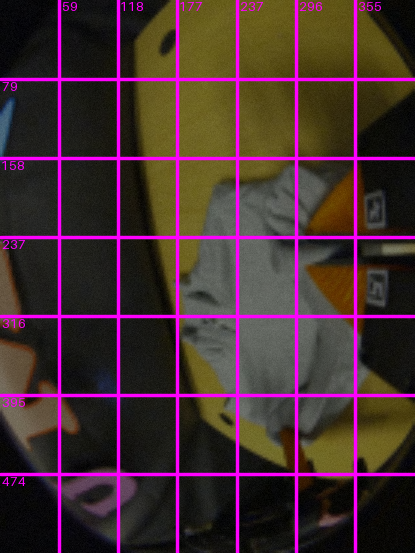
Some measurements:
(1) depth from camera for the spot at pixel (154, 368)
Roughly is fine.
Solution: around 443 mm
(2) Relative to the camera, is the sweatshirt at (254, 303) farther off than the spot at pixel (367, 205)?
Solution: yes
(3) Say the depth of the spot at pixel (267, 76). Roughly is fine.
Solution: around 131 mm
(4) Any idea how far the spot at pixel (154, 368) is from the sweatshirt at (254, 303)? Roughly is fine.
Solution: around 332 mm
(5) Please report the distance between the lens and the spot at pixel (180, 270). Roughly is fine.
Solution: around 362 mm
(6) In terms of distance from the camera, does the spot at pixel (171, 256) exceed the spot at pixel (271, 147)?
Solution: yes
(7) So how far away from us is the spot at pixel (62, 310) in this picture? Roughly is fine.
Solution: around 301 mm
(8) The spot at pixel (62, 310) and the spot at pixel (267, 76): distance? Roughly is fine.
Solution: around 484 mm
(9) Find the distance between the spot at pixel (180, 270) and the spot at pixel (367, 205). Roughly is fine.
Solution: around 329 mm
